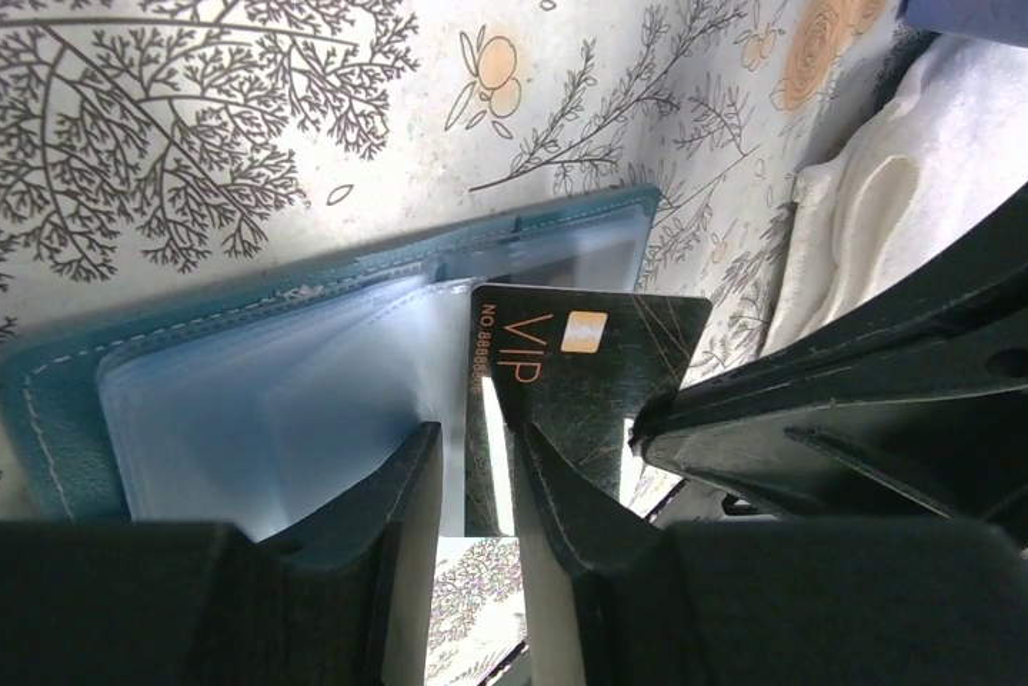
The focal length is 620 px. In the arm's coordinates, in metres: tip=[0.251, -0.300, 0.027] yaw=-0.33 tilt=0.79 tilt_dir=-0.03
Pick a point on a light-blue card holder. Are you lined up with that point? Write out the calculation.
Light-blue card holder: pixel (49, 408)
Spot straight below the gripper: (469, 419)
Gap right in the picture ≈ -0.074 m
Gap up in the picture ≈ 0.046 m
Picture right, in the arm's axes = (cos(yaw), sin(yaw)) = (cos(-0.33), sin(-0.33)) = (0.946, -0.324)
Picture up, in the arm's axes = (-sin(yaw), cos(yaw)) = (0.324, 0.946)
Move = gap right × picture right + gap up × picture up = -0.074 × (0.946, -0.324) + 0.046 × (0.324, 0.946) = (-0.055, 0.067) m
New position = tip + move = (0.251, -0.300) + (-0.055, 0.067) = (0.196, -0.233) m
Length of the move = √((-0.055)² + 0.067²) = 0.087 m
Lined up (within 0.02 m)? 0.087 ≥ 0.02, so no
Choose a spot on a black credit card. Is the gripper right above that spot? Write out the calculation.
Black credit card: pixel (601, 375)
Spot straight below the gripper: (469, 419)
Gap right in the picture ≈ 0.025 m
Gap up in the picture ≈ 0.012 m
Picture right, in the arm's axes = (cos(yaw), sin(yaw)) = (cos(-0.33), sin(-0.33)) = (0.946, -0.324)
Picture up, in the arm's axes = (-sin(yaw), cos(yaw)) = (0.324, 0.946)
Move = gap right × picture right + gap up × picture up = 0.025 × (0.946, -0.324) + 0.012 × (0.324, 0.946) = (0.028, 0.003) m
New position = tip + move = (0.251, -0.300) + (0.028, 0.003) = (0.279, -0.297) m
Length of the move = √(0.028² + 0.003²) = 0.028 m
Lined up (within 0.02 m)? 0.028 ≥ 0.02, so no
